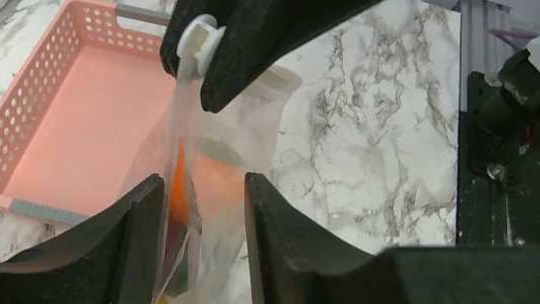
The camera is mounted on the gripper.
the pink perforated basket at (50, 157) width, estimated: 16 cm
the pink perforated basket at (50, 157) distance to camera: 48 cm
